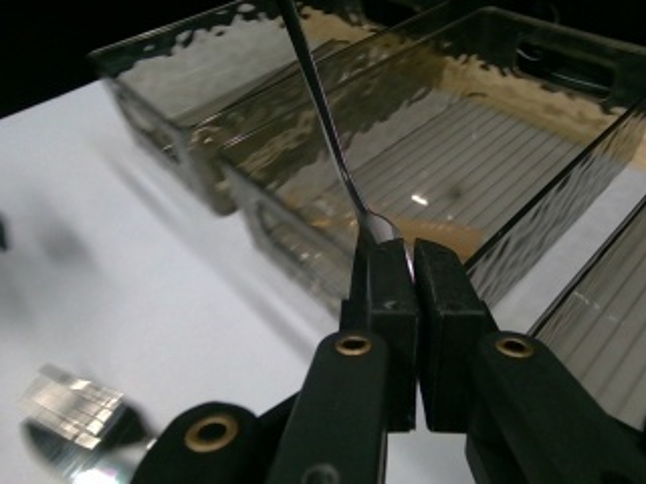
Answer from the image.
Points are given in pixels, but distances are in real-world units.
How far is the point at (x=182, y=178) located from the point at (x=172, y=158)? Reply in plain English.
Roughly 19 millimeters.

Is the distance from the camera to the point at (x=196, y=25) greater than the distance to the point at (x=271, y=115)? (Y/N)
Y

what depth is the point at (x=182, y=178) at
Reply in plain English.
The camera is 342 millimeters from the point at (x=182, y=178).

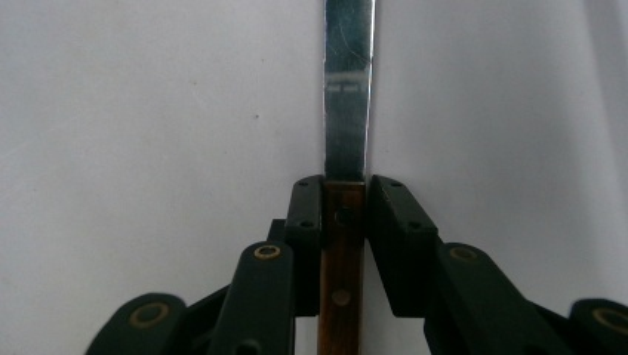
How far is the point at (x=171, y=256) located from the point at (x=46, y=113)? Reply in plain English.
Roughly 61 millimeters.

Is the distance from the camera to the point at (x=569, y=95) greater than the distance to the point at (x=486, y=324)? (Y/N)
Y

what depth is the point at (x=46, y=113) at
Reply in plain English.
The camera is 102 millimeters from the point at (x=46, y=113).

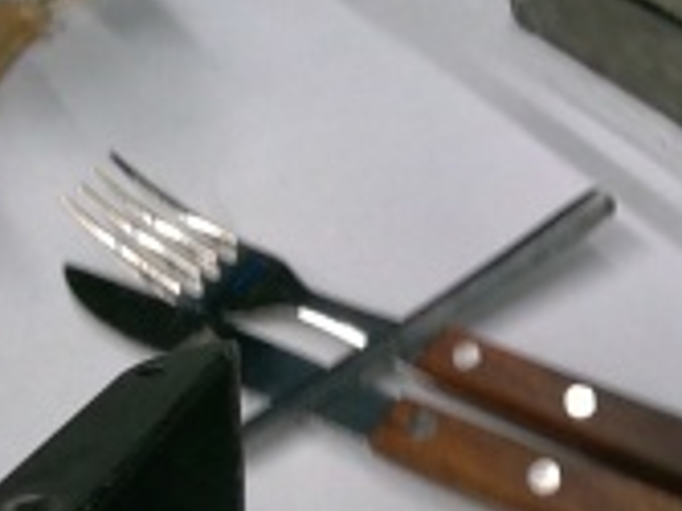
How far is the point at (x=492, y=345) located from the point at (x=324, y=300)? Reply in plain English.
Roughly 47 millimeters.

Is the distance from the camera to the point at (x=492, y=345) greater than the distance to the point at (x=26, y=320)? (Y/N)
N

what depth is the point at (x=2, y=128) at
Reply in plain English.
The camera is 307 millimeters from the point at (x=2, y=128).

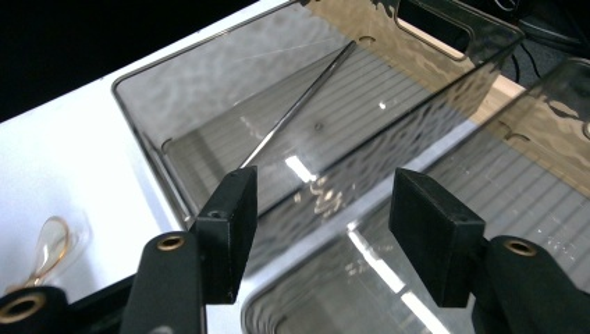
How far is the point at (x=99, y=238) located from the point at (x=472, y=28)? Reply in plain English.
Roughly 341 millimeters.

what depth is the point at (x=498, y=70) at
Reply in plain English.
The camera is 225 millimeters from the point at (x=498, y=70).

